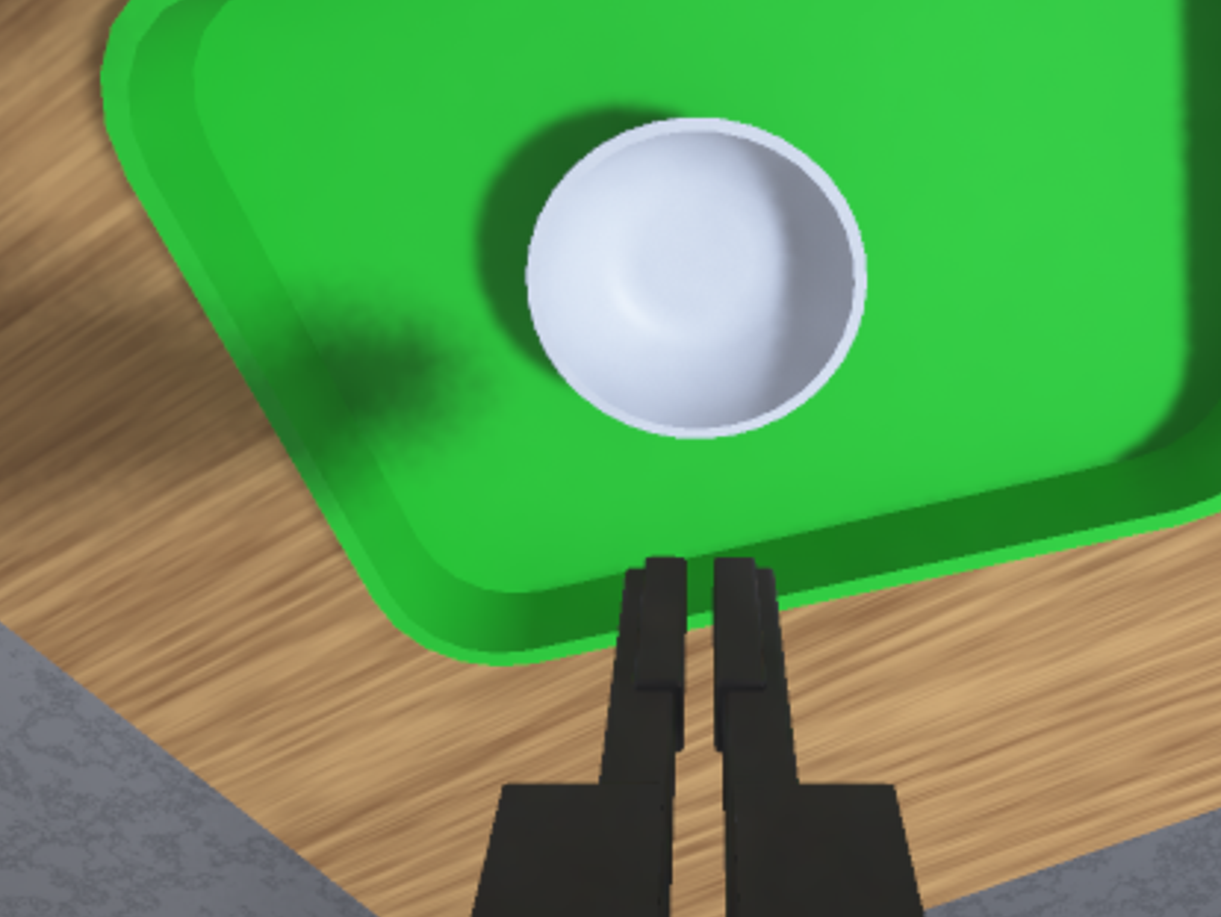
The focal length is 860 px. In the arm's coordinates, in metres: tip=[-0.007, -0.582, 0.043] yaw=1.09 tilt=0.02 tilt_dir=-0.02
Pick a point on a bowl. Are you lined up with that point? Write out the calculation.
Bowl: pixel (697, 278)
Going straight down, the gripper lands at: (698, 317)
Error right in the picture ≈ 0.000 m
Error up in the picture ≈ 0.011 m
Picture right, in the arm's axes = (cos(yaw), sin(yaw)) = (cos(1.09), sin(1.09)) = (0.462, 0.887)
Picture up, in the arm's axes = (-sin(yaw), cos(yaw)) = (-0.887, 0.462)
Move = error right × picture right + error up × picture up = 0.000 × (0.462, 0.887) + 0.011 × (-0.887, 0.462) = (-0.010, 0.005) m
Goal = tip + move = (-0.007, -0.582) + (-0.010, 0.005) = (-0.017, -0.577) m
Distance to move = √((-0.010)² + 0.005²) = 0.011 m
Lined up (within 0.02 m)? 0.011 < 0.02, so yes
